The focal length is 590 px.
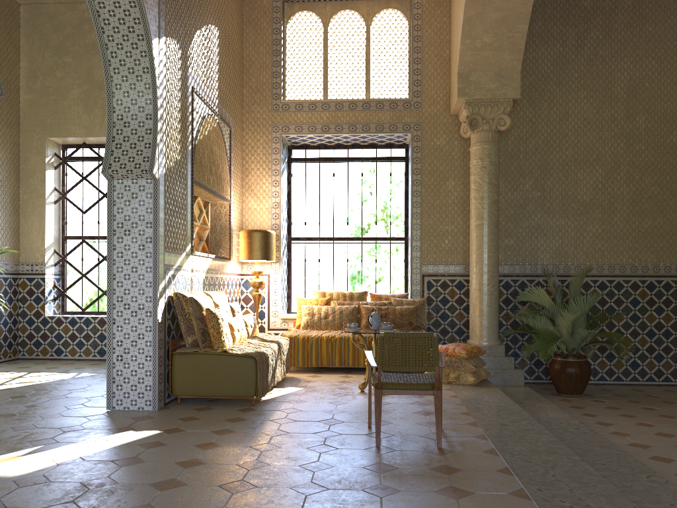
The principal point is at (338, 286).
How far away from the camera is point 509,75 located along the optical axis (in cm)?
1134

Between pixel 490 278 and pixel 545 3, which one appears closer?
pixel 490 278

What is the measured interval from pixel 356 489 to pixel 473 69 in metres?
9.10

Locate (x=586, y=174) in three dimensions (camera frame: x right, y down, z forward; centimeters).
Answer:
(523, -235, 1233)

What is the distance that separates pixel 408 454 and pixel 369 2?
10582mm

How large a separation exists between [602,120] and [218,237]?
8.33 metres

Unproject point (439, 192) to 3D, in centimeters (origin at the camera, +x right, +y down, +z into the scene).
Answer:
(217, -201, 1253)

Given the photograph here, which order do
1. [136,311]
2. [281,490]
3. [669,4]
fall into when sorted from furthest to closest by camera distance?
[669,4] → [136,311] → [281,490]

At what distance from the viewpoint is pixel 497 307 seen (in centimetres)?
1166

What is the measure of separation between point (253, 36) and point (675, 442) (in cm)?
1105

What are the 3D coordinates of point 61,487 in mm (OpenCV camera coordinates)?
(-2308, 1673, 4872)

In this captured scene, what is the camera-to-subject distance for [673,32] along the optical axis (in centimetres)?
1221

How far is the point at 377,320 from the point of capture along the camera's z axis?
9385 mm

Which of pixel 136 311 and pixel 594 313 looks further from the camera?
pixel 594 313

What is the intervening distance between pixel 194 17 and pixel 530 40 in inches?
280

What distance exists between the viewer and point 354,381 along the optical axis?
10322 millimetres

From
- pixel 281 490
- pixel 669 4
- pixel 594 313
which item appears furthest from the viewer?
pixel 669 4

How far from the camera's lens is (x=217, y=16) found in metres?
10.8

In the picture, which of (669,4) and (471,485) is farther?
(669,4)

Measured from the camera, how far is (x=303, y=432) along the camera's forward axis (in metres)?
6.72

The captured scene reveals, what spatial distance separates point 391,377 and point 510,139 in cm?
772

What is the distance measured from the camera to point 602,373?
40.4 feet

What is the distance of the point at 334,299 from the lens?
40.6ft
